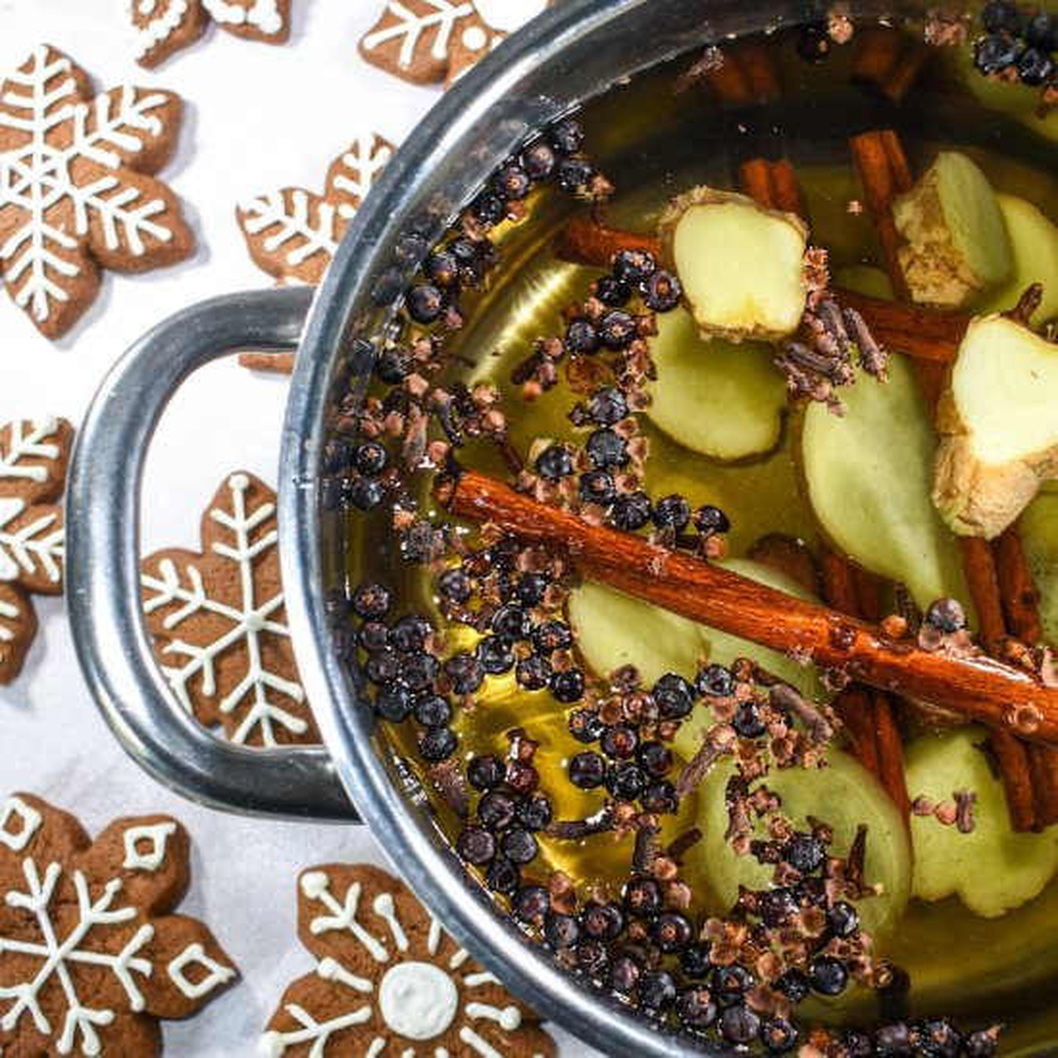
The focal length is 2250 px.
Planning a pinch grasp on the ginger piece at pixel (737, 264): how wide is it? 1 inch
Quick one: depth of the pot handle at pixel (120, 568)? 14 inches
Which has more distance from the camera: the ginger piece at pixel (737, 264) or the gingerbread leaf cookie at pixel (229, 622)? the gingerbread leaf cookie
